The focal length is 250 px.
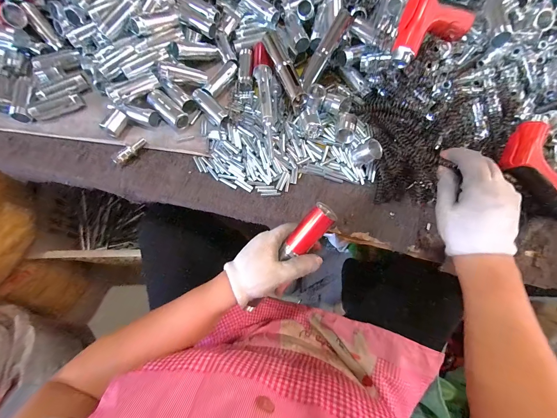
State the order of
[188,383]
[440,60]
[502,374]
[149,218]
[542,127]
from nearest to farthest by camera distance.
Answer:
[188,383], [502,374], [542,127], [440,60], [149,218]

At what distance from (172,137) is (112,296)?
0.766m

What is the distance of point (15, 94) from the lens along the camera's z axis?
1.255ft

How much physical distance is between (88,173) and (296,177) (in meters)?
0.309

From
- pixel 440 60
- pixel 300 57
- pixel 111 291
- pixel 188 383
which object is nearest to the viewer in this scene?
pixel 188 383

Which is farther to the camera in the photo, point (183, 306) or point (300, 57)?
point (300, 57)

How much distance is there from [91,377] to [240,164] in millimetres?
294

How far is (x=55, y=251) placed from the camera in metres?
0.611

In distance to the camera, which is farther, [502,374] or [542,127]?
[542,127]

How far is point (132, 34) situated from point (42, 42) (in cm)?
15.0

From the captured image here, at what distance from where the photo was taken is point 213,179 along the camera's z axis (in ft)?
1.206

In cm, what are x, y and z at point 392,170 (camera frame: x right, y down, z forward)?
(16.8, -5.6, 37.4)

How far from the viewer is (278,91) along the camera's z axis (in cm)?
40.6

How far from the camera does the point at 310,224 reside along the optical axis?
0.957 feet

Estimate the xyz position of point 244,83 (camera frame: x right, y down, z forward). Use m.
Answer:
(-0.056, -0.205, 0.413)

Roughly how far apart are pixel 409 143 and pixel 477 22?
8.28 inches

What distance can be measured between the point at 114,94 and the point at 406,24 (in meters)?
0.399

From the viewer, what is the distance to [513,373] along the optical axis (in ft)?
0.814

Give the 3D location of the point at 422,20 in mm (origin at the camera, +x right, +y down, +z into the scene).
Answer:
(181, -239, 320)

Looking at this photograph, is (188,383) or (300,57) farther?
(300,57)

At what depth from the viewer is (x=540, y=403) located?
234mm

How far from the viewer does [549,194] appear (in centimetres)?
32.7

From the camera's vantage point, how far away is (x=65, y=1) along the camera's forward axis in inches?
15.25
